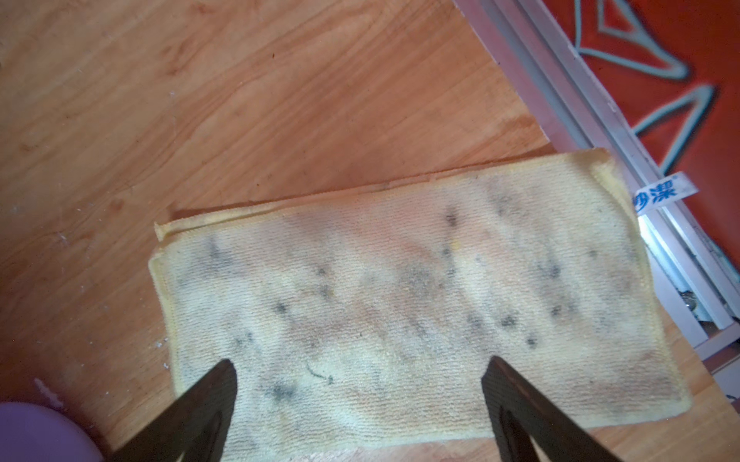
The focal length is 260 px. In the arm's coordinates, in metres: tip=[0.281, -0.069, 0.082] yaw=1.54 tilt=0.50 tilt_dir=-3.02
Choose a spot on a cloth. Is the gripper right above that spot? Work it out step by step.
Cloth: at (360, 295)
Spot straight below the gripper: (373, 315)
Offset right in the picture ~ -0.008 m
Offset up in the picture ~ 0.012 m
Picture right, in the arm's axes = (cos(yaw), sin(yaw)) = (cos(1.54), sin(1.54)) = (0.031, 1.000)
Picture up, in the arm's axes = (-sin(yaw), cos(yaw)) = (-1.000, 0.031)
Move = offset right * picture right + offset up * picture up = -0.008 * (0.031, 1.000) + 0.012 * (-1.000, 0.031) = (-0.012, -0.008) m
Target = tip + move = (0.281, -0.069) + (-0.012, -0.008) = (0.269, -0.077) m
Length of the move = sqrt((-0.012)**2 + (-0.008)**2) = 0.014 m
Lined up (within 0.02 m)? 0.014 < 0.02, so yes
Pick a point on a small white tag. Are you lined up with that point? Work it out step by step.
Small white tag: at (643, 203)
Spot straight below the gripper: (373, 315)
Offset right in the picture ~ 0.157 m
Offset up in the picture ~ 0.067 m
Picture right, in the arm's axes = (cos(yaw), sin(yaw)) = (cos(1.54), sin(1.54)) = (0.031, 1.000)
Picture up, in the arm's axes = (-sin(yaw), cos(yaw)) = (-1.000, 0.031)
Move = offset right * picture right + offset up * picture up = 0.157 * (0.031, 1.000) + 0.067 * (-1.000, 0.031) = (-0.062, 0.159) m
Target = tip + move = (0.281, -0.069) + (-0.062, 0.159) = (0.219, 0.090) m
Length of the move = sqrt((-0.062)**2 + 0.159**2) = 0.171 m
Lined up (within 0.02 m)? 0.171 >= 0.02, so no
